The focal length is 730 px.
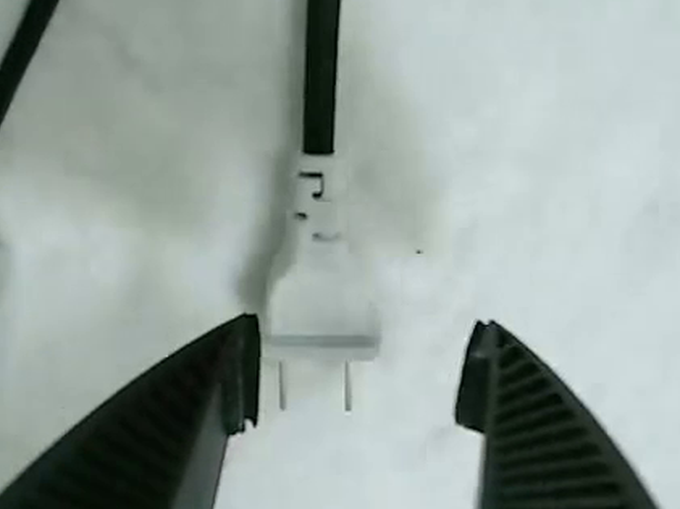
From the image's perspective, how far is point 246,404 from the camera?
126 mm

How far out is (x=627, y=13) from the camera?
0.120 metres

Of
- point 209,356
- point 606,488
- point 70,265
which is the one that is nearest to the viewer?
point 606,488

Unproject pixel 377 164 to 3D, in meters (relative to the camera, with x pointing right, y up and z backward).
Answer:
(0.007, 0.016, -0.132)

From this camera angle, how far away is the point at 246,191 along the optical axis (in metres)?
0.134

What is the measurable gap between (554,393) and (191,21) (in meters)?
0.081

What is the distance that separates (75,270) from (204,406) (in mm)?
50

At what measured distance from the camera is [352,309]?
0.142m

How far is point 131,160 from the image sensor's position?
0.131 m

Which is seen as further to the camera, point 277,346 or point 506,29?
point 277,346

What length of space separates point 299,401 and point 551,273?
0.058 metres

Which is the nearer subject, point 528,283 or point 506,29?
point 506,29

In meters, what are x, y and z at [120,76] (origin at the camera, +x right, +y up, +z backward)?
(-0.038, 0.031, -0.123)

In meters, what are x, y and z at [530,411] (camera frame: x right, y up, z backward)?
(0.026, -0.022, -0.105)

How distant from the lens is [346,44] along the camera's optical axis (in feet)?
0.399

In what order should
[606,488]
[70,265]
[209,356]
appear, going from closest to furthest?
[606,488]
[209,356]
[70,265]

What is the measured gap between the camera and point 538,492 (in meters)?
0.091

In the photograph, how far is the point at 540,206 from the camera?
136 mm

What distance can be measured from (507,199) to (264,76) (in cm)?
4.9

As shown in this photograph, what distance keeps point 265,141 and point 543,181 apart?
50 millimetres

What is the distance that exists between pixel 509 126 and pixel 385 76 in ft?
0.077

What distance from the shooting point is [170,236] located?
138 mm

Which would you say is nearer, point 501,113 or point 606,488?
point 606,488
